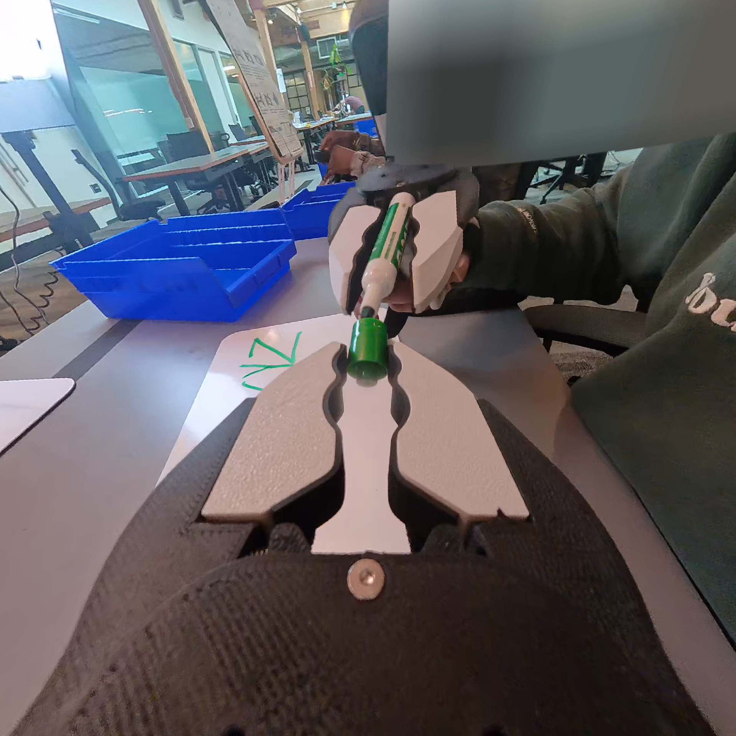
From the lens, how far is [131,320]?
511mm

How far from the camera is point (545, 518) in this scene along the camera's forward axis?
0.063 metres

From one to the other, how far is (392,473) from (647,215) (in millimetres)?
371

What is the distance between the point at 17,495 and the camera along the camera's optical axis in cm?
26.8

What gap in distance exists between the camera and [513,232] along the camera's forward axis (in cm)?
29.6

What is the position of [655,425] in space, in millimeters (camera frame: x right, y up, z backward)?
(179, -36, -192)

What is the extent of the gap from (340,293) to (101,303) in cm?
53.7

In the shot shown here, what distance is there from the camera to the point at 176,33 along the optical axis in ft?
16.213

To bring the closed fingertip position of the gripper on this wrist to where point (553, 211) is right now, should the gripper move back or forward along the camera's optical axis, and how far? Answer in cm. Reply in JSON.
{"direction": "forward", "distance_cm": 18.5}

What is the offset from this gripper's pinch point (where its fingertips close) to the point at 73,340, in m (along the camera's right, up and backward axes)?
(-0.461, 0.035, -0.340)

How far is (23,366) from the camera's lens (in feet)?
1.449

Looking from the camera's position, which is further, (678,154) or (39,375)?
(39,375)

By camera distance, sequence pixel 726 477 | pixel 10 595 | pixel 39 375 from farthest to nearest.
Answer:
pixel 39 375, pixel 10 595, pixel 726 477

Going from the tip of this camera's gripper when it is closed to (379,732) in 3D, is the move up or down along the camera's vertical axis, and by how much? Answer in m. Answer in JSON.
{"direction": "down", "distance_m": 0.052}

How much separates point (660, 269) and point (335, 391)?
0.352 metres

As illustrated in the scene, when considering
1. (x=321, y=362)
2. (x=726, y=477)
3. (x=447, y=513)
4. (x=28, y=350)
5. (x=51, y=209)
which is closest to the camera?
(x=447, y=513)

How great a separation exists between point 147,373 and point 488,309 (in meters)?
0.436

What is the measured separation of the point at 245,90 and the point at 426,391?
1.151 metres

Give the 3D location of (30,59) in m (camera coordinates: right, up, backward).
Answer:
(-0.569, 0.520, -0.520)

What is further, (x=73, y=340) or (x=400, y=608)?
(x=73, y=340)

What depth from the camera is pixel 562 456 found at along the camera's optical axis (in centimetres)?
22.8

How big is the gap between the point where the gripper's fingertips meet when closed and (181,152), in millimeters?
5464

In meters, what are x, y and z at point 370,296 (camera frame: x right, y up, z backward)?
(0.001, 0.034, -0.146)

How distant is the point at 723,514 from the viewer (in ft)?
0.496

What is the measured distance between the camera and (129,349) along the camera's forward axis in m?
0.439

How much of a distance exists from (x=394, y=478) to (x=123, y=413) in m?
0.375

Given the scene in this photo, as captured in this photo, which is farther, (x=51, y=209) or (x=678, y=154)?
(x=51, y=209)
